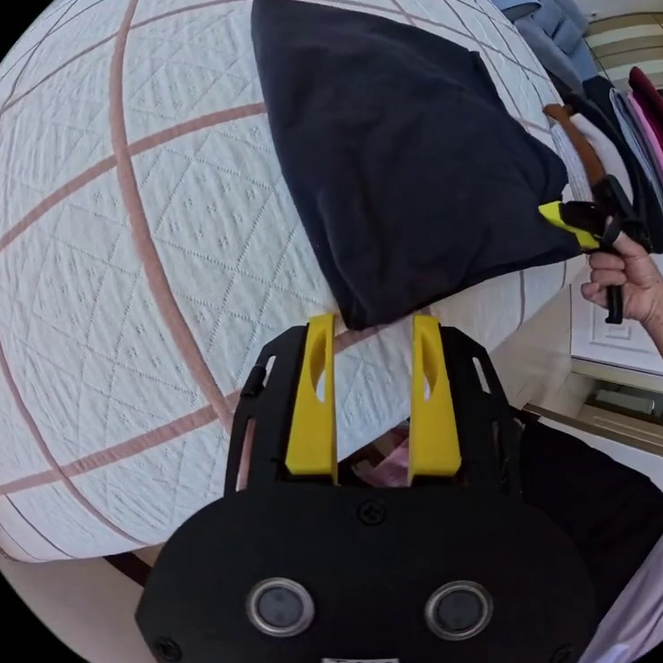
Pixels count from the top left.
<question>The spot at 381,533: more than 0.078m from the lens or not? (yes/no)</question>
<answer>No.</answer>
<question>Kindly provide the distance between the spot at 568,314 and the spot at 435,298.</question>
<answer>~2.022m.</answer>
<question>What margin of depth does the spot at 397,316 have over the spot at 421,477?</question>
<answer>~0.113m.</answer>
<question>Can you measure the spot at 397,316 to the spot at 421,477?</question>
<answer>~0.126m.</answer>
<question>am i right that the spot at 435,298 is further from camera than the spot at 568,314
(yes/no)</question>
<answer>No.</answer>
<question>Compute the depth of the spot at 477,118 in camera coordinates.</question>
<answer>~0.170m.</answer>
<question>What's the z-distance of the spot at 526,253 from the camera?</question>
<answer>~0.191m.</answer>
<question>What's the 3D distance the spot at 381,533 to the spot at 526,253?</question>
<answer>~0.263m.</answer>
